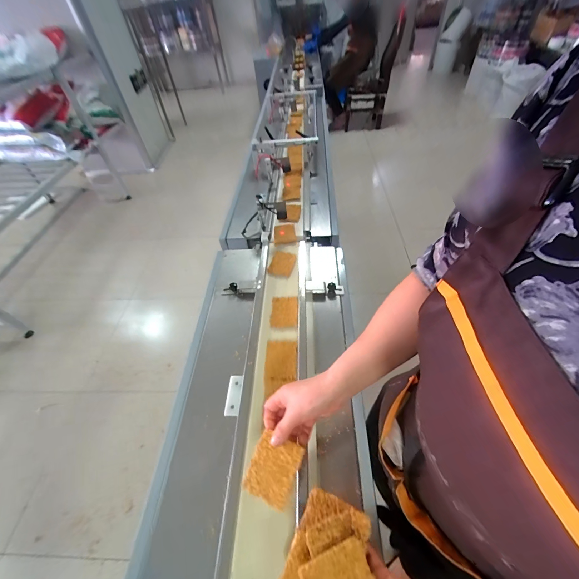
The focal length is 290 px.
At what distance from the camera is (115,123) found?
2165 mm

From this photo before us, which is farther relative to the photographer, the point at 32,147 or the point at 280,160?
the point at 32,147

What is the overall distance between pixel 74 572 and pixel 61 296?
1299 mm

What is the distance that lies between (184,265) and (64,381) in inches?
34.21

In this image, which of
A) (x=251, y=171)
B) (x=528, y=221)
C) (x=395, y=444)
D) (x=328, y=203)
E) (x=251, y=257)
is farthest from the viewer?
(x=251, y=171)

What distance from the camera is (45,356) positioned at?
142.6 centimetres

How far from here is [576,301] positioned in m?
0.160

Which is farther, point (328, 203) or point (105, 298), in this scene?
point (105, 298)

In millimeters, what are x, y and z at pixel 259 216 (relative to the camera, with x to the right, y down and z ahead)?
(-93, -226, 890)

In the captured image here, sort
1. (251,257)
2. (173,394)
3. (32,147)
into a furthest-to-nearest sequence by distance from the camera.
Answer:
(32,147), (173,394), (251,257)

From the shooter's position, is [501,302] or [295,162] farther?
[295,162]

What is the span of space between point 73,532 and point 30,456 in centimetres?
37.8

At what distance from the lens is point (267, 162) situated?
1046mm

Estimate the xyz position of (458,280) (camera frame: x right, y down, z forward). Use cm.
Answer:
(13.7, -0.7, 23.2)

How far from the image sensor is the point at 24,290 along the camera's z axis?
1803mm

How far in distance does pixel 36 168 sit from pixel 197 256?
3.927ft

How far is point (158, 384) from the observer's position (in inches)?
54.25

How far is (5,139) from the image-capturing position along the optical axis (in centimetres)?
173.7

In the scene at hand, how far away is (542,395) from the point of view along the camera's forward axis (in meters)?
0.165

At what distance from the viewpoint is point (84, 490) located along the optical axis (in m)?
1.106

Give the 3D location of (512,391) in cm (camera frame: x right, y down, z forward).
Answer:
(13.8, 6.3, 17.7)

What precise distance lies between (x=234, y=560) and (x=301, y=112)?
1.792 metres

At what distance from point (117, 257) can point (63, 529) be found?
57.72 inches
